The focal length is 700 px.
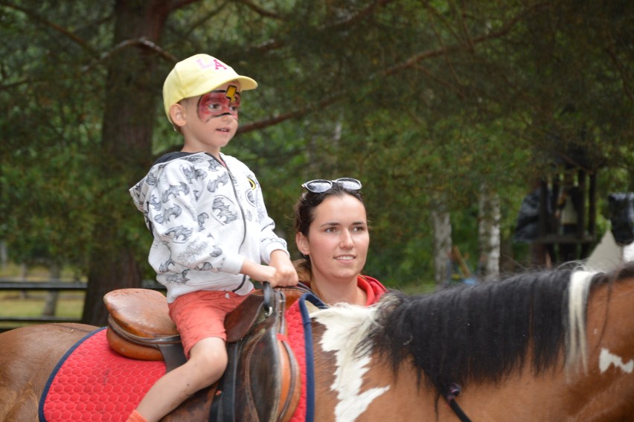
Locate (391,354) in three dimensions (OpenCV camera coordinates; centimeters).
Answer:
(21, 42, 204)

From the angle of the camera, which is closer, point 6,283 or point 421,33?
point 421,33

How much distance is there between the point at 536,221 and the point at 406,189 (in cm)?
414

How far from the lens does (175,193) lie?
2.33m

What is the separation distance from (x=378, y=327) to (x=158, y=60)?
231 inches

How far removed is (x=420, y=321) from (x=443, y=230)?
10.3 metres

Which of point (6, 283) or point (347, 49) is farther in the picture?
point (6, 283)

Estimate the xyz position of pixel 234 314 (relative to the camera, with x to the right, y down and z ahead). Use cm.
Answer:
(-27, 33, 228)

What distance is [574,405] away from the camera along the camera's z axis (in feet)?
5.82

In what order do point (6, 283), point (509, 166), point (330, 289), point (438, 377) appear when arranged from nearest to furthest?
1. point (438, 377)
2. point (330, 289)
3. point (509, 166)
4. point (6, 283)

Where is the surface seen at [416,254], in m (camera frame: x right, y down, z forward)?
(2.31, 1.02, 16.39)

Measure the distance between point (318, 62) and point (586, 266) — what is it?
5.25 meters

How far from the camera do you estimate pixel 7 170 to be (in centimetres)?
612

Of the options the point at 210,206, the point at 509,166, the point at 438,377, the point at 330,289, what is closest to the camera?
the point at 438,377

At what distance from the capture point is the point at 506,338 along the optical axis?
1896mm

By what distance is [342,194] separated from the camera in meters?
2.76

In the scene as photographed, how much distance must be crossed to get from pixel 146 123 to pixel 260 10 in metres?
1.72

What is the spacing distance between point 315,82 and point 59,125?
2.63 meters

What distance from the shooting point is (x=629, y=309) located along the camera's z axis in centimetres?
176

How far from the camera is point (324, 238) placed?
271 centimetres

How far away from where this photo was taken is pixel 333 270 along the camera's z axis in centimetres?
271

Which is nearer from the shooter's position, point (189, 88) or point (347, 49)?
point (189, 88)

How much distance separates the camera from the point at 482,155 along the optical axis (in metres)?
6.31
